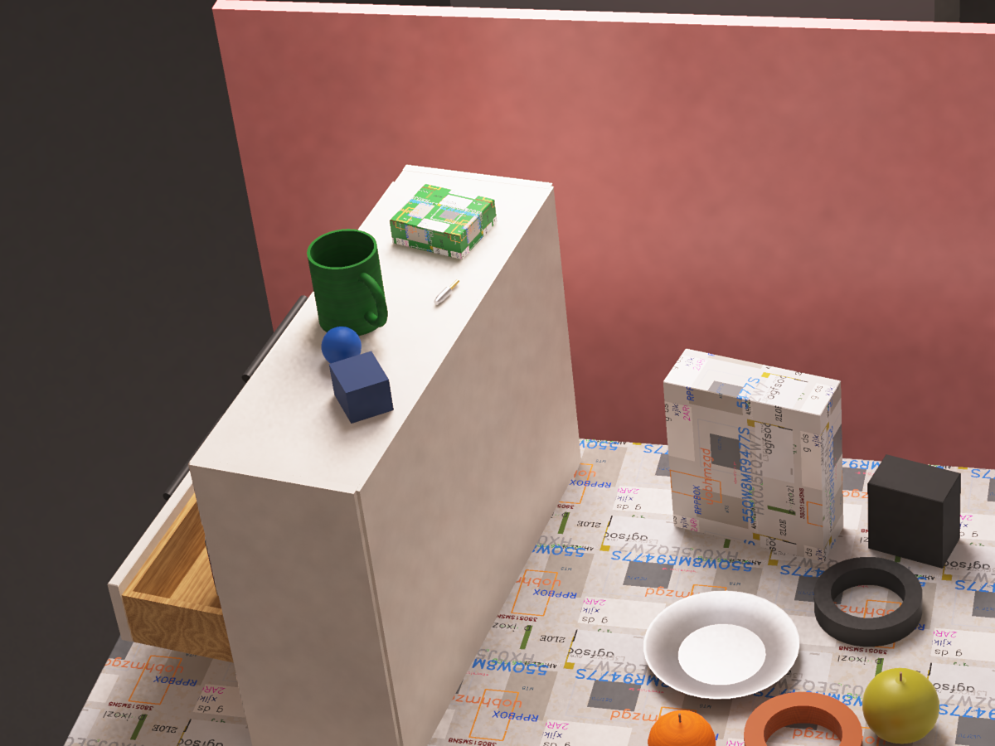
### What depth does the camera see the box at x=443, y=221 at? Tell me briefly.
About 2.50 m from the camera.

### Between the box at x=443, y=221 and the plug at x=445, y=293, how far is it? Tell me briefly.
I'd say 0.10 m.

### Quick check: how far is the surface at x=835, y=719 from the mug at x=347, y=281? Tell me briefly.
I'd say 0.64 m.

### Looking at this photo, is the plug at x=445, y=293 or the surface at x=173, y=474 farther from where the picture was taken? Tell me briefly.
The surface at x=173, y=474 lies farther out.

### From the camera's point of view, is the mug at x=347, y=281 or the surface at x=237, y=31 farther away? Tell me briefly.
The surface at x=237, y=31, it's more distant.

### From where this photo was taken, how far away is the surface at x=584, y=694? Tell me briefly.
About 2.51 m from the camera.

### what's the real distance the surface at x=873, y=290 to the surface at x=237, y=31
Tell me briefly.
My estimate is 0.78 m.

